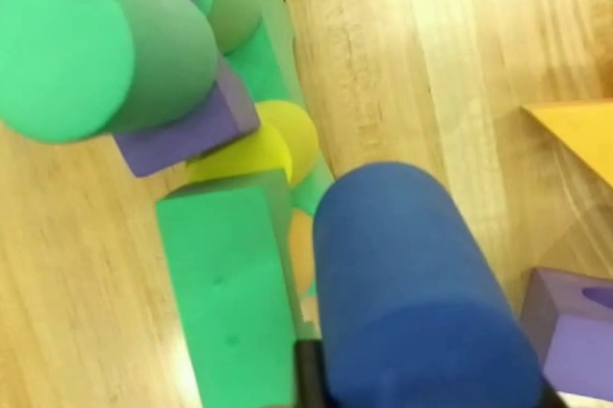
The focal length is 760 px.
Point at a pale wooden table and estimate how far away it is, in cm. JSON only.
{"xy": [21, 329], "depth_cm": 48.5}
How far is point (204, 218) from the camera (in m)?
0.23
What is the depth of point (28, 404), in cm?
50.2
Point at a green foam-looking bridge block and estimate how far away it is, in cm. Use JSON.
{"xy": [229, 298], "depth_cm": 24.2}
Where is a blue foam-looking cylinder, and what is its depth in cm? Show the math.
Pixel: (423, 329)
Edge pixels: (324, 350), (503, 294)
Size in the image = √((503 − 324)² + (350 − 294)²) = 188 px
Real size ≈ 3.6 cm
Distance from the camera = focal length × real size / size in the image = 760 × 3.6 / 188 = 14.6 cm
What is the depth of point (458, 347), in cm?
13.9
